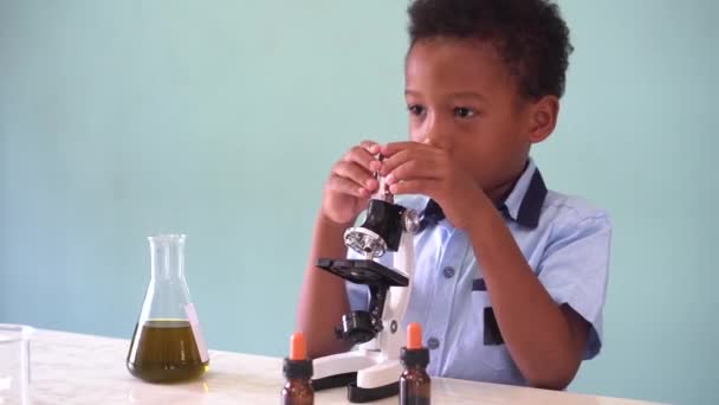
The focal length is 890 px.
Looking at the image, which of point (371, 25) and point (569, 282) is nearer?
point (569, 282)

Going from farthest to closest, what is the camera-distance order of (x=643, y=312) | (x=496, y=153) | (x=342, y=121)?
(x=342, y=121) > (x=643, y=312) > (x=496, y=153)

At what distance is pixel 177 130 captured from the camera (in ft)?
8.71

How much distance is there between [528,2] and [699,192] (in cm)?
79

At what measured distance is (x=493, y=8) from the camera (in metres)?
1.34

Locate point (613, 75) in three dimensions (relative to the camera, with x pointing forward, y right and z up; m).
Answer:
(2.02, 0.57, 0.29)

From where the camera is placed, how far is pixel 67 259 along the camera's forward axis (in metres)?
2.85

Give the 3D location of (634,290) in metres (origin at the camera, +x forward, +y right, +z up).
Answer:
(2.01, 0.62, -0.20)

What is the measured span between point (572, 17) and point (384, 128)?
55 centimetres

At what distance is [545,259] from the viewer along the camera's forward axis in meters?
1.29

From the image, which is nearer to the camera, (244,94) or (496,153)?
(496,153)

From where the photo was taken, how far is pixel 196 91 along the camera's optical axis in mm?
2615

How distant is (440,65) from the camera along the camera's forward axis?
4.29 ft

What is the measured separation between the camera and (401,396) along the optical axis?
2.79 ft

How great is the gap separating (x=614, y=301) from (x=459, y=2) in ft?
3.14

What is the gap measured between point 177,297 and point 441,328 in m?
0.41

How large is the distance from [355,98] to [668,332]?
977mm

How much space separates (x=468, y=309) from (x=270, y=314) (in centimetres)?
128

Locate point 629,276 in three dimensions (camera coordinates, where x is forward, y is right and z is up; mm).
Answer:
(2014, 611, -167)

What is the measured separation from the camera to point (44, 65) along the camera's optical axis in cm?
287

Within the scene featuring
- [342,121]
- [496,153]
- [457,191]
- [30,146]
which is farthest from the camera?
[30,146]

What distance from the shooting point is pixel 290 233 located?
2463mm
